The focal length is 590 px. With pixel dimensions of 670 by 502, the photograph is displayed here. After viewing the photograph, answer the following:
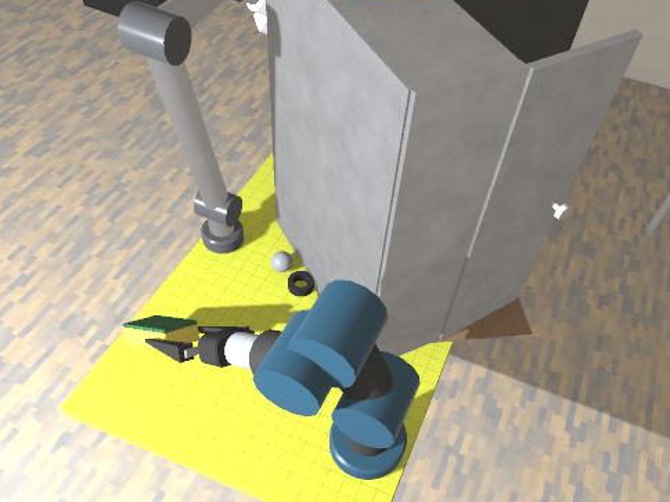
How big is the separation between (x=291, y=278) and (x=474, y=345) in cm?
95.5

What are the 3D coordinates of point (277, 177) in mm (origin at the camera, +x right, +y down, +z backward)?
(-110, -141, -1194)

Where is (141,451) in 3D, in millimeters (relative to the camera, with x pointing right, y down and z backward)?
(-530, 556, -1631)

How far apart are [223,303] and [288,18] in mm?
525

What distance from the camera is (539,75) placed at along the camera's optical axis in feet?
2.310

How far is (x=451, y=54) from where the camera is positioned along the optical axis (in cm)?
70.0

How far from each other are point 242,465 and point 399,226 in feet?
1.531

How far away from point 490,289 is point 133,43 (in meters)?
0.692

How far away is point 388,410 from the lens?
79.3 centimetres

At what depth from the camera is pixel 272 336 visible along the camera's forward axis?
0.807m

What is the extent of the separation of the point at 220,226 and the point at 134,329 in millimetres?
286

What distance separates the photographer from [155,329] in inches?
38.16

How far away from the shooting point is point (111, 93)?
2713mm

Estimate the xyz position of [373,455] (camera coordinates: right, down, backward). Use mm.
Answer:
(61, 328, -914)

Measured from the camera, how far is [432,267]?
2.994ft

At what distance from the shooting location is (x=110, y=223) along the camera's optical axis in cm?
220.2

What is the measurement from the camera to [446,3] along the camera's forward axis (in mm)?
781
